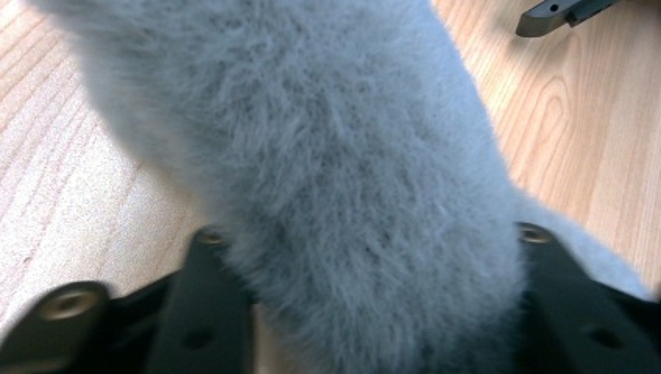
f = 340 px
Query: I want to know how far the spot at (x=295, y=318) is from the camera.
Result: It's 6.3 cm away.
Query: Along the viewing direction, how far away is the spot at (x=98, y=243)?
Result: Roughly 9.4 cm.
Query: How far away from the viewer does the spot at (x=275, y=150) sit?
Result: Depth: 6.1 cm.
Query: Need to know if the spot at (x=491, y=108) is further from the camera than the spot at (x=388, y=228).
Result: yes
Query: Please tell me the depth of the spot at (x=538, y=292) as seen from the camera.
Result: Its depth is about 6.2 cm.
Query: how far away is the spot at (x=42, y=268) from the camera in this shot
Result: The camera is 8.9 cm from the spot at (x=42, y=268).
